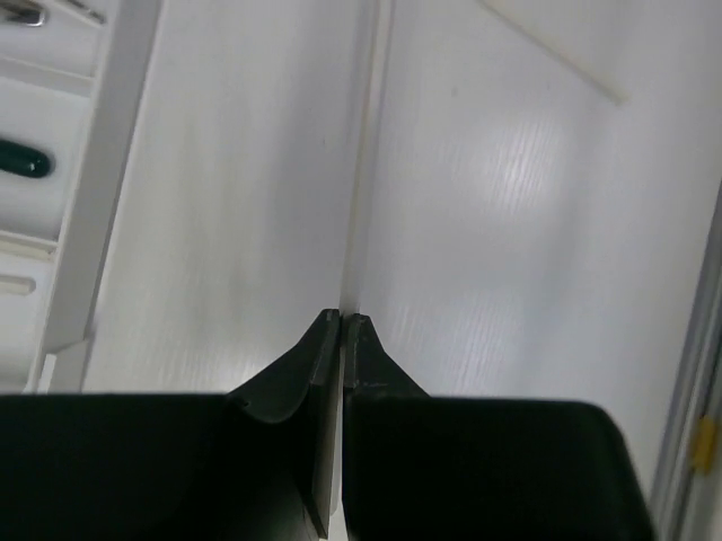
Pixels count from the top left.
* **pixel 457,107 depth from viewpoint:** 10.7 in
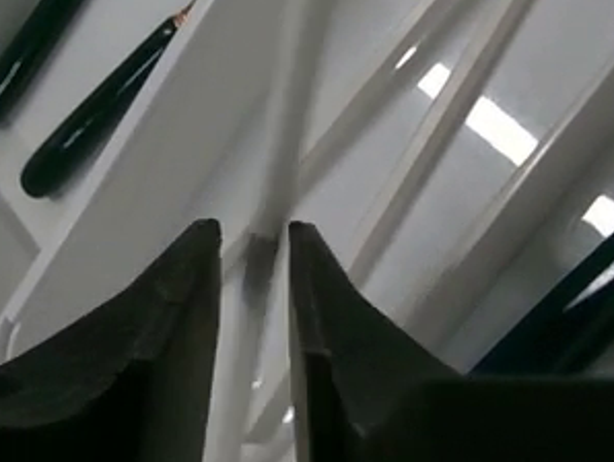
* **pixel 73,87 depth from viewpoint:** 10.5 in
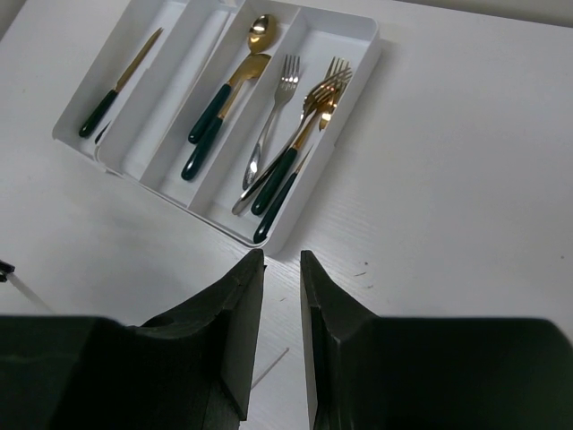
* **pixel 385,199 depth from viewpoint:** 13.4 in
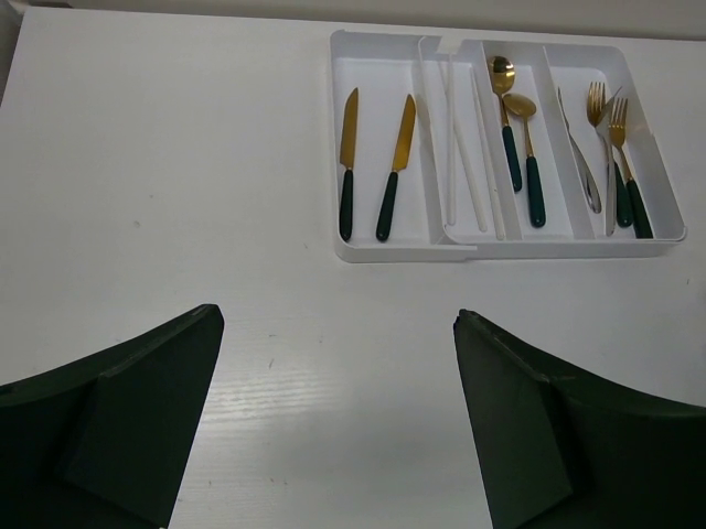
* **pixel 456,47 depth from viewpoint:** 20.3 in
